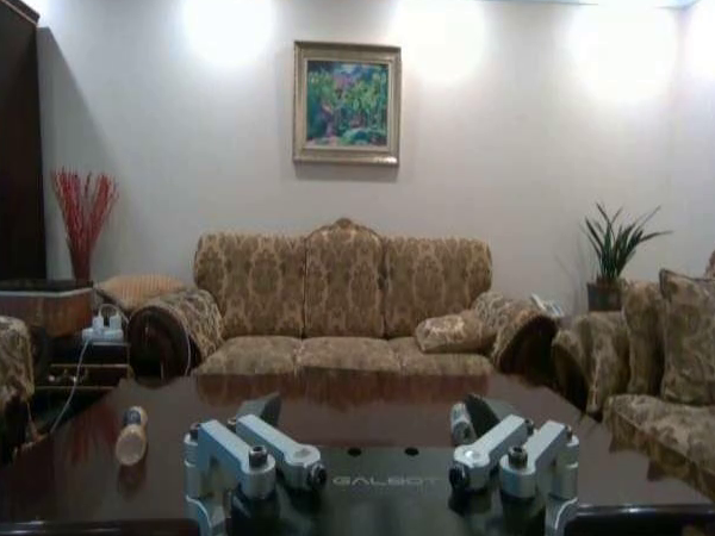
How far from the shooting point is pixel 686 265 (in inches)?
113.92

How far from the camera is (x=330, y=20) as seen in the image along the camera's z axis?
2837mm

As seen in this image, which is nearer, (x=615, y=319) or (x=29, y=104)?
(x=615, y=319)

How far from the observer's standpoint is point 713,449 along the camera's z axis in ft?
4.112

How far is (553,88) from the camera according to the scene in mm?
2972

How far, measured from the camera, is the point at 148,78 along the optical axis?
108.23 inches

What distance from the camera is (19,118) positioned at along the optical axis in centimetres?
251.8

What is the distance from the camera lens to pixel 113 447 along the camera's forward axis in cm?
103.5

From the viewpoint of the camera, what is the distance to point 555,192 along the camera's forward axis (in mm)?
3001

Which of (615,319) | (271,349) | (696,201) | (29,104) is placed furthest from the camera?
(696,201)

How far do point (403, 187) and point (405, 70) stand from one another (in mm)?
645

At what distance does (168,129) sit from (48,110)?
0.821 m

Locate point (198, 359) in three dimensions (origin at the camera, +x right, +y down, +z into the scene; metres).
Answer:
(-0.827, 0.356, 1.995)

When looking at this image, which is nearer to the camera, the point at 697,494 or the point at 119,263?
the point at 697,494

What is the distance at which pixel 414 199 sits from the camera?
2.930m

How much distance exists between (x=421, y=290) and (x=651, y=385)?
128.8cm

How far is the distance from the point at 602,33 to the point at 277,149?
257.3cm

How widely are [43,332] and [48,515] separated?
1.079 metres

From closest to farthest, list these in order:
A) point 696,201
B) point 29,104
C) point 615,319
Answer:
1. point 615,319
2. point 29,104
3. point 696,201

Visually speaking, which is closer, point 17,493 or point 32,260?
point 17,493

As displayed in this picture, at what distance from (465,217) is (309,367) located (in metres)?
1.609

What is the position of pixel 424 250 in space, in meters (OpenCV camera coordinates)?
(0.462, -0.089, 2.651)

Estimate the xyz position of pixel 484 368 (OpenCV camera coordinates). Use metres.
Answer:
(0.665, 0.395, 2.017)
